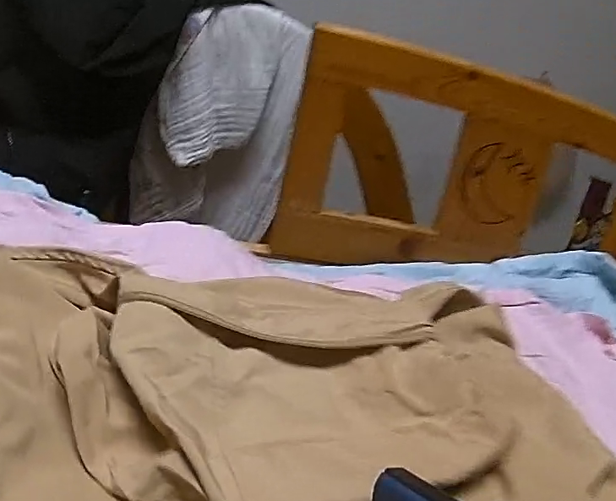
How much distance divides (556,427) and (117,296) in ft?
1.227

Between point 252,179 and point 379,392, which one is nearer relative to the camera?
point 379,392

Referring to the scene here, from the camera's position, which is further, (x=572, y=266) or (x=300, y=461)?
(x=572, y=266)

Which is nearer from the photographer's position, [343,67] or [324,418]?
[324,418]

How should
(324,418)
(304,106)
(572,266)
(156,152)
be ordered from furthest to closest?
(156,152), (572,266), (304,106), (324,418)

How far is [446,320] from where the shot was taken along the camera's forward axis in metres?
0.578

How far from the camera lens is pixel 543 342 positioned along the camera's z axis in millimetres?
625

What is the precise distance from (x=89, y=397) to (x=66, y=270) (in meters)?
0.129

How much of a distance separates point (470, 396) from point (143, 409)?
238 mm

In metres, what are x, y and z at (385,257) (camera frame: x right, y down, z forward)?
(0.091, 0.007, 0.728)

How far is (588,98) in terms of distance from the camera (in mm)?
2512

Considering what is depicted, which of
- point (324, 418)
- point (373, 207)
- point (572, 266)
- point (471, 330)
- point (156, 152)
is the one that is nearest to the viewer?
point (324, 418)

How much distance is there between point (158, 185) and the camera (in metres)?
1.031

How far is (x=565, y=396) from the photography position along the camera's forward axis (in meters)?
0.549

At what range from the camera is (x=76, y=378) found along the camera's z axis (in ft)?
1.214

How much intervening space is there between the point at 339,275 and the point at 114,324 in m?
0.293

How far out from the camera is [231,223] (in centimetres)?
112.1

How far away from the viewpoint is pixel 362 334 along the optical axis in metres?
0.458

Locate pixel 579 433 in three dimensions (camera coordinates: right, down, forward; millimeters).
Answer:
(236, 145, 480)

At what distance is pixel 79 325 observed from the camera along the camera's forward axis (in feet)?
1.332

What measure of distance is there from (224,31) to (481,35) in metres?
1.669

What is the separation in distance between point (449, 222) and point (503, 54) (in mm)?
1924

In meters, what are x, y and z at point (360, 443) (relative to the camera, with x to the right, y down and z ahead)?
(0.036, 0.120, 0.382)
